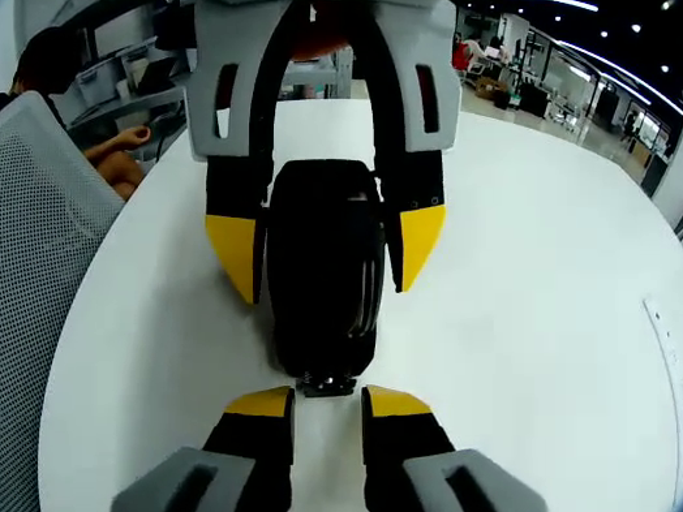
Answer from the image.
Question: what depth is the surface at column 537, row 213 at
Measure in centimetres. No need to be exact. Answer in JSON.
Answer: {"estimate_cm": 24}

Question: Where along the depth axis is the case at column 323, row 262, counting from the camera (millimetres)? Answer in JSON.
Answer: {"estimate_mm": 93}

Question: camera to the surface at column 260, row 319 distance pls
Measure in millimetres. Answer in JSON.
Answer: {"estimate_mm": 151}

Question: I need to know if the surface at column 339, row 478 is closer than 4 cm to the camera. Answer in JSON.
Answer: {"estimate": false}

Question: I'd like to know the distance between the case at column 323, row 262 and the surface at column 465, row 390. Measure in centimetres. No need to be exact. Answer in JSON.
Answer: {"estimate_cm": 11}

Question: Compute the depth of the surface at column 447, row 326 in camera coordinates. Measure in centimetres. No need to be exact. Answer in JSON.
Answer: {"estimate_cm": 15}

